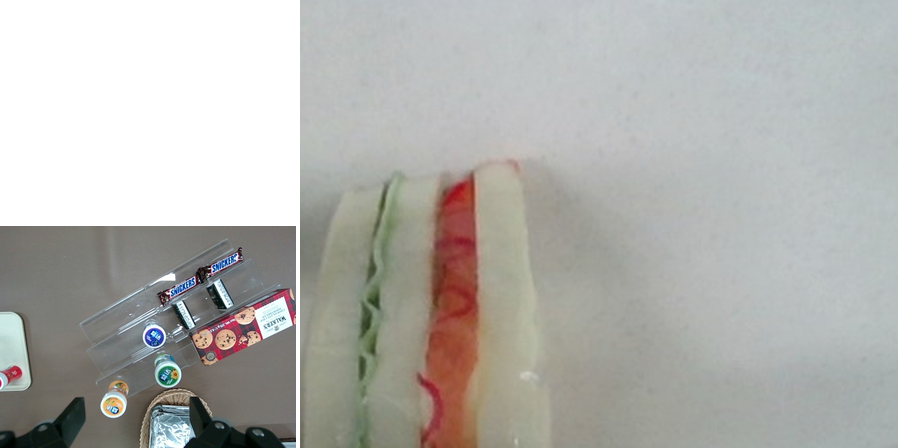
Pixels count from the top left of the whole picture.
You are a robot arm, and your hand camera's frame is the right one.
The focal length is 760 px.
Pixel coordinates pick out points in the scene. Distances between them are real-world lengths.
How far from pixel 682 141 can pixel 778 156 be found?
0.02 metres

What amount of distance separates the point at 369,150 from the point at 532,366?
0.08m

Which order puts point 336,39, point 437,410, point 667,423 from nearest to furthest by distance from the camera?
point 437,410 → point 336,39 → point 667,423

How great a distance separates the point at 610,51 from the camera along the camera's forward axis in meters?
0.19

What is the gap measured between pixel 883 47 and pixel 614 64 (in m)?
0.06

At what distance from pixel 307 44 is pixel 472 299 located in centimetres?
8.5

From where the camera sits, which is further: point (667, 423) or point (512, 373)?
point (667, 423)

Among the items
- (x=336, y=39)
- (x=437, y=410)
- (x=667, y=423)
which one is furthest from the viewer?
(x=667, y=423)

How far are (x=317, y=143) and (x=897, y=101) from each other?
14.5 cm

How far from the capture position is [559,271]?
0.657 ft

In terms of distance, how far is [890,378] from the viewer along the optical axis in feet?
0.69

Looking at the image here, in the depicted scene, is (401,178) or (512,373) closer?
(512,373)

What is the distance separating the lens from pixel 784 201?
201 mm

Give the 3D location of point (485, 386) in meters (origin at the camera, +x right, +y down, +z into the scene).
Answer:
(-0.022, 0.031, 0.143)

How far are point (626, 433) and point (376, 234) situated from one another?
0.09 m

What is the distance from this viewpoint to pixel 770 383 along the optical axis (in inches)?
8.24

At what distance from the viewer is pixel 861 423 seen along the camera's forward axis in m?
0.21

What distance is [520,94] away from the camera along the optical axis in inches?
7.56

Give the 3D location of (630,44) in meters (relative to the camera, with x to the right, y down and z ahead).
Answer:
(0.007, -0.044, 0.192)

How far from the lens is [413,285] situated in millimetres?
155

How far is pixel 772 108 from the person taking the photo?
0.20m

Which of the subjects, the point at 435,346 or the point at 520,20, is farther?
the point at 520,20

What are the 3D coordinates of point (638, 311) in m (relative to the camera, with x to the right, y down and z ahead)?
(0.010, 0.023, 0.203)
